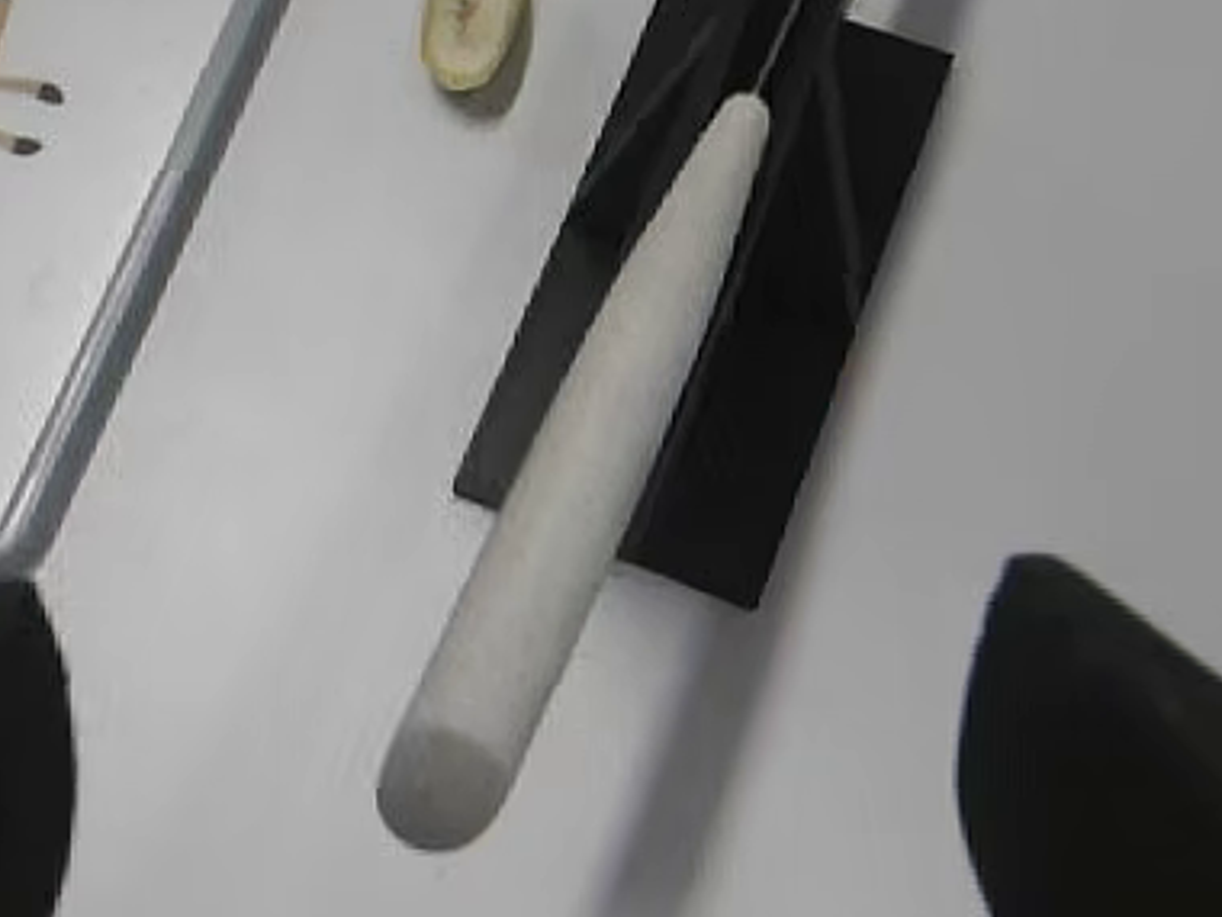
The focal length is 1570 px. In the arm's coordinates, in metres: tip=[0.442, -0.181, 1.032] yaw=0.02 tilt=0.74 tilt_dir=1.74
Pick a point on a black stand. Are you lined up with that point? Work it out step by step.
Black stand: pixel (795, 329)
Spot straight below the gripper: (653, 805)
Offset right in the image ~ 0.040 m
Offset up in the image ~ 0.113 m
Image right, in the arm's axes = (cos(yaw), sin(yaw)) = (cos(0.02), sin(0.02)) = (1.000, 0.020)
Image up, in the arm's axes = (-sin(yaw), cos(yaw)) = (-0.020, 1.000)
Move = offset right * image right + offset up * image up = 0.040 * (1.000, 0.020) + 0.113 * (-0.020, 1.000) = (0.038, 0.114) m
Target = tip + move = (0.442, -0.181) + (0.038, 0.114) = (0.480, -0.067) m
Length of the move = sqrt(0.038**2 + 0.114**2) = 0.120 m
Lined up (within 0.02 m)? 0.120 >= 0.02, so no
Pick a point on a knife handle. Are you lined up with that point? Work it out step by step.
Knife handle: pixel (516, 622)
Spot straight below the gripper: (653, 805)
Offset right in the image ~ -0.013 m
Offset up in the image ~ 0.020 m
Image right, in the arm's axes = (cos(yaw), sin(yaw)) = (cos(0.02), sin(0.02)) = (1.000, 0.020)
Image up, in the arm's axes = (-sin(yaw), cos(yaw)) = (-0.020, 1.000)
Move = offset right * image right + offset up * image up = -0.013 * (1.000, 0.020) + 0.020 * (-0.020, 1.000) = (-0.013, 0.020) m
Target = tip + move = (0.442, -0.181) + (-0.013, 0.020) = (0.429, -0.161) m
Length of the move = sqrt((-0.013)**2 + 0.020**2) = 0.024 m
Lined up (within 0.02 m)? 0.024 >= 0.02, so no
